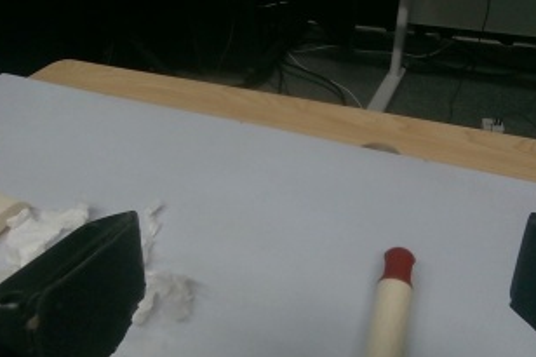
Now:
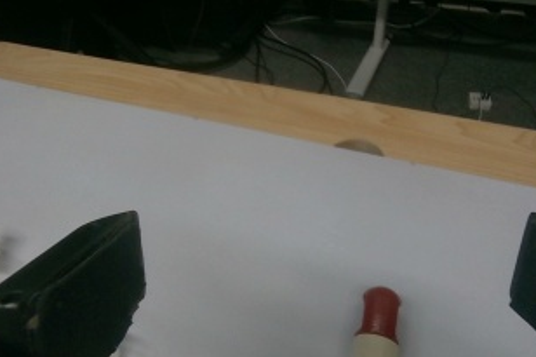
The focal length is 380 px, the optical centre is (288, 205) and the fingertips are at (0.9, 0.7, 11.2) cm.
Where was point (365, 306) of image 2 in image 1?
[386, 262]
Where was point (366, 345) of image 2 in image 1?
[387, 288]
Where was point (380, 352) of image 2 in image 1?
[398, 293]
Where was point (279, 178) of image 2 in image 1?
[312, 169]
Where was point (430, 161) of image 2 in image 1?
[441, 161]
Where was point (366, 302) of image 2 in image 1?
[386, 258]
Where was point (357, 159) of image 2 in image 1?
[378, 156]
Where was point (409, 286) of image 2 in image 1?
[422, 252]
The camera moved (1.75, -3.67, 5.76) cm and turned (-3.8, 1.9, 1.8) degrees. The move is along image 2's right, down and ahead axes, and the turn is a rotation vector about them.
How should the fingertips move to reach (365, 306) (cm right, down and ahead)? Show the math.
In image 1: (386, 262)
Lens distortion: small
Corrected for the turn = (386, 262) rotated by (3.8, -1.9, -1.8) degrees = (373, 233)
Disparity in y = 233 - 306 = -73 px
Pixels from centre = 233 - 205 = 28 px
Depth = (focal length * move down - pixels from centre * move ahead) / disparity = (380 * (-3.67) - 28 * 5.76) / (-73) = (-1394.6 - 161.28) / (-73) = -1555.88 / (-73) = 21.3 cm
Right of the camera = (x - centre x) * depth / focal length = (365 - 288) * 21.3 / 380 = 4.3 cm
Down from the camera = (y - centre y) * depth / focal length = (306 - 205) * 21.3 / 380 = 5.7 cm
From the fingertips = (right, down, depth) - fingertips = (4.3, 5.7, 21.3) - (0.9, 0.7, 11.2) = (3.4, 5.0, 10.1) cm
Is that point where the fingertips would close? no
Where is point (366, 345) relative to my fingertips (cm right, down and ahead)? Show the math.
In image 1: (387, 288)
Lens distortion: small
Corrected for the turn = (387, 288) rotated by (3.8, -1.9, -1.8) degrees = (375, 259)
Disparity in y = 259 - 345 = -86 px
Pixels from centre = 259 - 205 = 54 px
Depth = (focal length * move down - pixels from centre * move ahead) / disparity = (380 * (-3.67) - 54 * 5.76) / (-86) = (-1394.6 - 311.04) / (-86) = -1705.64 / (-86) = 19.8 cm
Right of the camera = (x - centre x) * depth / focal length = (366 - 288) * 19.8 / 380 = 4.1 cm
Down from the camera = (y - centre y) * depth / focal length = (345 - 205) * 19.8 / 380 = 7.3 cm
From the fingertips = (right, down, depth) - fingertips = (4.1, 7.3, 19.8) - (0.9, 0.7, 11.2) = (3.2, 6.6, 8.6) cm
Is that point where the fingertips would close? no
